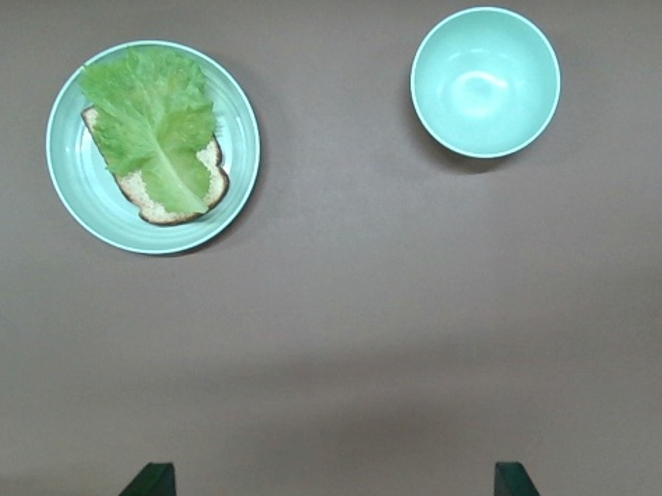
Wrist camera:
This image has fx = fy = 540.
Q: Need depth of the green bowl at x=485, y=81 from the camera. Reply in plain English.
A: Close to 52.3 centimetres.
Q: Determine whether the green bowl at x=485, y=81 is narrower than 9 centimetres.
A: nope
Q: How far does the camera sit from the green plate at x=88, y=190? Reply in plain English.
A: Looks like 51.8 centimetres.
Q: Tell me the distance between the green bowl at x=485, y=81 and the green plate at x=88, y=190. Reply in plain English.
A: I'd say 39.7 centimetres.
